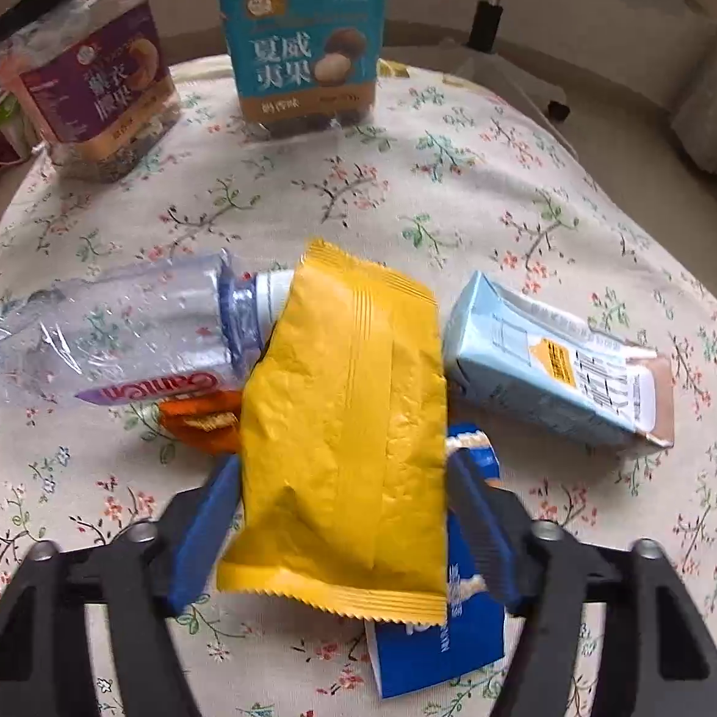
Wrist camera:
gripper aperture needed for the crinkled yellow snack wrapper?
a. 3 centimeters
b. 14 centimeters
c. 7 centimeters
c
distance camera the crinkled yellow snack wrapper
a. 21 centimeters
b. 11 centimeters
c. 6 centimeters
b
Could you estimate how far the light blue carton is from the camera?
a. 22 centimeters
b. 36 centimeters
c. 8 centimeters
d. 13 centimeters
d
